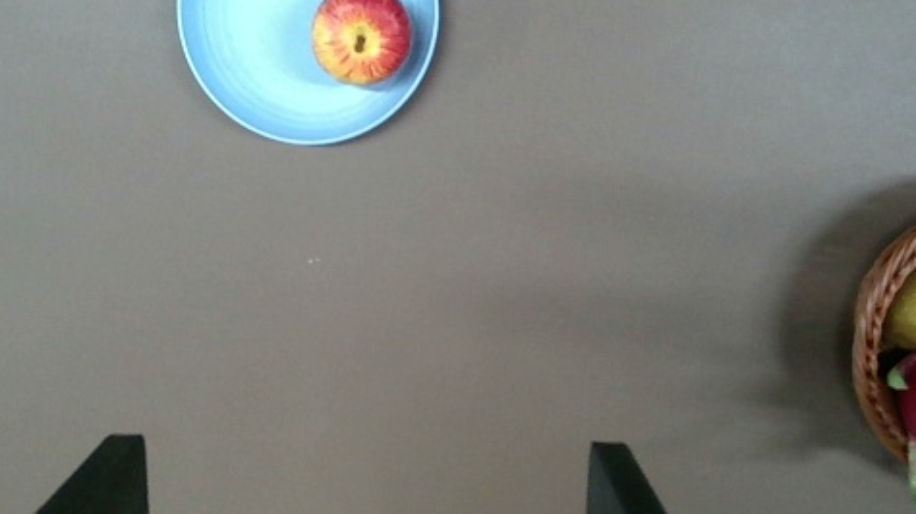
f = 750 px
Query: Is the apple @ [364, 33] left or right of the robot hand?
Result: left
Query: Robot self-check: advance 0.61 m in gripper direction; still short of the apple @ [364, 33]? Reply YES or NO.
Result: NO
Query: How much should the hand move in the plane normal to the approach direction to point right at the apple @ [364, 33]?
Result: 0.026 m to the left, 0.147 m up
